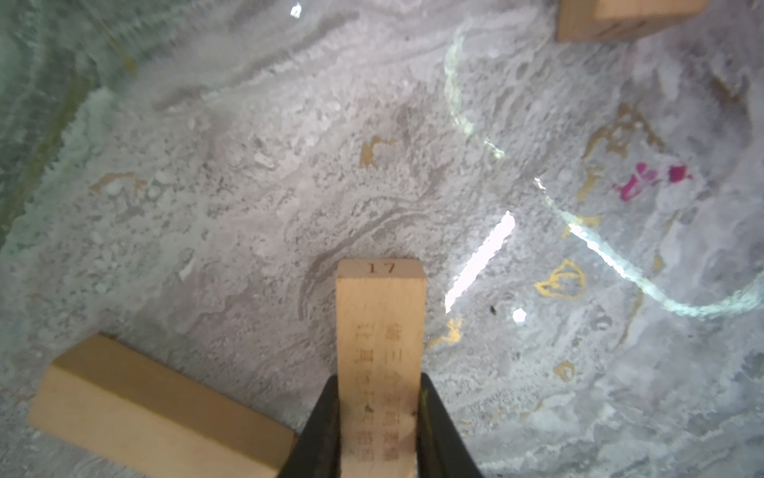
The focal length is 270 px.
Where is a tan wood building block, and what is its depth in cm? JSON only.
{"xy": [380, 286], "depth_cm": 7.2}
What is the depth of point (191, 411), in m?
0.086
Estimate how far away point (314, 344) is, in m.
0.092
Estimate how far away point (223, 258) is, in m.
0.084
